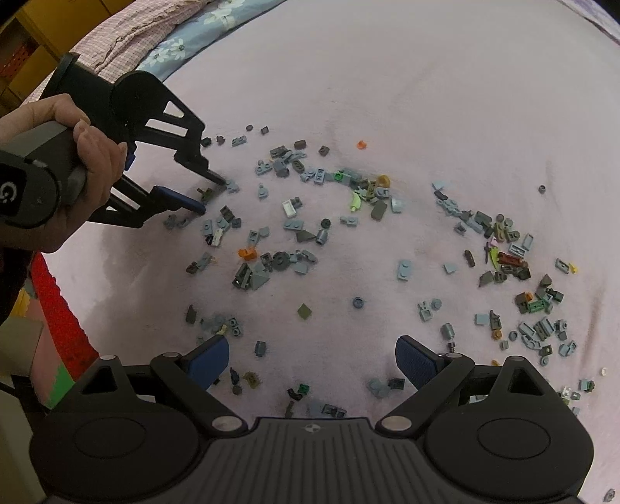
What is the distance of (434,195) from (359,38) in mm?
299

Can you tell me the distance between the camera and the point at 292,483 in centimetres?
4.0

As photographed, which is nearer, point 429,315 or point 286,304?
point 429,315

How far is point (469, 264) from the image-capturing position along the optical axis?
199mm

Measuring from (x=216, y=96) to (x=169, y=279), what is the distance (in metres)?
0.26

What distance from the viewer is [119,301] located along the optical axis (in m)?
0.25

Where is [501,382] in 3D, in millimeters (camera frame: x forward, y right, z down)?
(65, 54, 32)

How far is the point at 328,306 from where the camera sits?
21.1cm

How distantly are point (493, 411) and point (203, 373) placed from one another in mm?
99

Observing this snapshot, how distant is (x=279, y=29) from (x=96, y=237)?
452 mm

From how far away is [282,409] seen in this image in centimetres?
19.4

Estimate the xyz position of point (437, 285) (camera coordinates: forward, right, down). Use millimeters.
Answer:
(201, 92, 11)

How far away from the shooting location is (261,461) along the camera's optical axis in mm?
46

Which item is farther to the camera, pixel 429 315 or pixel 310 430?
pixel 429 315

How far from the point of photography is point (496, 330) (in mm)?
180

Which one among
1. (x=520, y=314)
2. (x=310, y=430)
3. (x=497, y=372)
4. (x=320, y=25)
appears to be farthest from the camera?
(x=320, y=25)

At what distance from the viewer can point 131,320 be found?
0.24 metres

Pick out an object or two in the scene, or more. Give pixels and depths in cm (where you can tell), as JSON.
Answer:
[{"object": "pale pink fuzzy cloth", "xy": [387, 97], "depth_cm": 26.7}, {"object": "pink checked fabric", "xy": [128, 27]}, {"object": "blue flowered fabric", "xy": [186, 42], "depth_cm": 37.6}]
